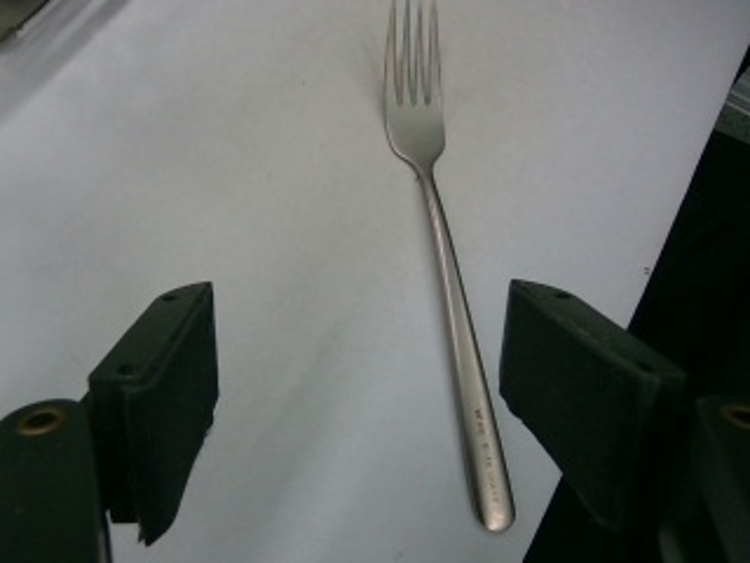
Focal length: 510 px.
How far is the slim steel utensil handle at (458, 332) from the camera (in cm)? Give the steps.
Real size ≈ 12.8 cm
Opposite edges: (427, 173), (499, 532)
Size in pixels = √((499 - 427)² + (532 - 173)²) = 366 px
Depth = focal length · real size / size in pixels = 510 · 12.8 / 366 = 17.8 cm
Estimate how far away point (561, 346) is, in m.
0.084
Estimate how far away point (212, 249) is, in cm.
18.2
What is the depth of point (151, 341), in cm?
7.8
